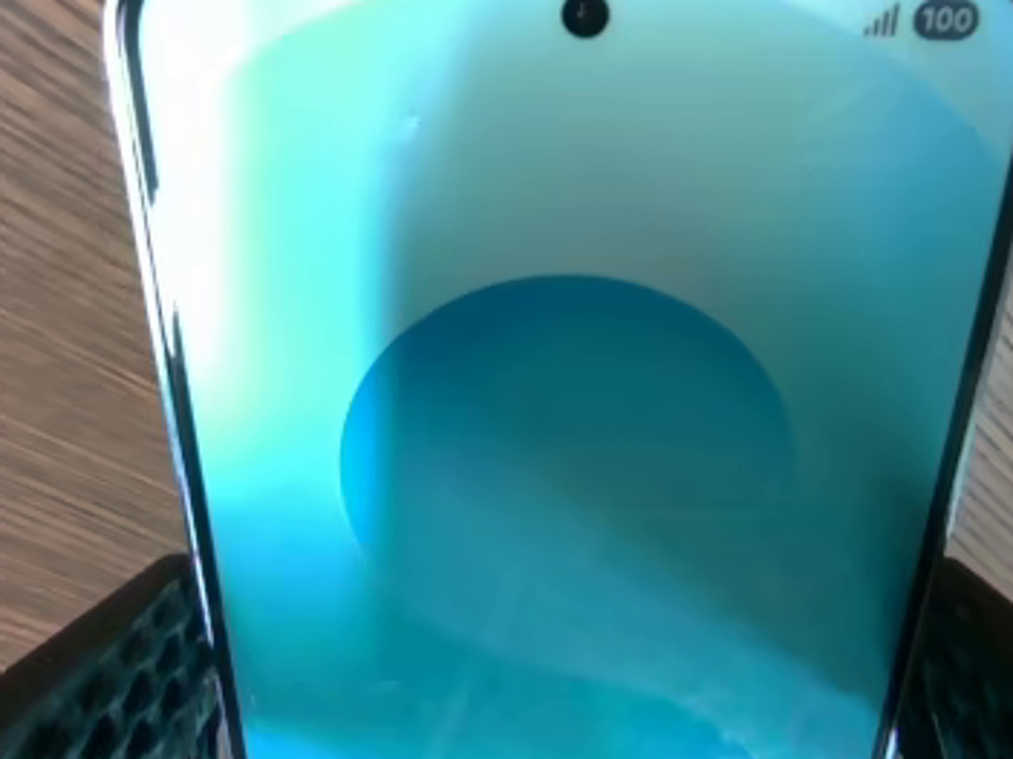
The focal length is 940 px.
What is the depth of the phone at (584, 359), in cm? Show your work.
Real size ≈ 6.7 cm
Edge pixels: (160, 359), (985, 359)
Apparent size = 985 - 160 = 825 px
Distance from the camera = focal length * real size / apparent size = 940 * 6.7 / 825 = 7.6 cm
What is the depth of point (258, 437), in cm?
7.8
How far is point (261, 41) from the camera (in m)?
0.066
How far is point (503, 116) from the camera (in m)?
0.068
